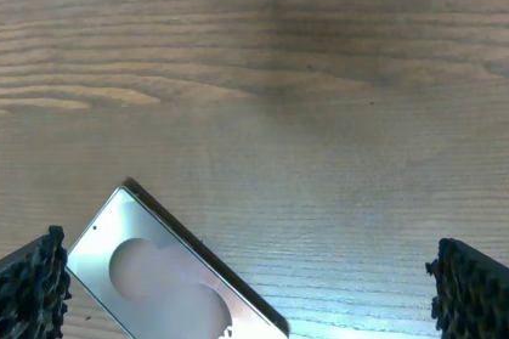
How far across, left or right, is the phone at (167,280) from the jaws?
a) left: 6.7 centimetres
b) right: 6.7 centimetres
a)

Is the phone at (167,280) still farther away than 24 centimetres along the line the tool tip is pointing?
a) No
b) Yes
a)

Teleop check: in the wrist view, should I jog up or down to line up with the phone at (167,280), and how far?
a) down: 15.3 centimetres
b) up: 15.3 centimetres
a)

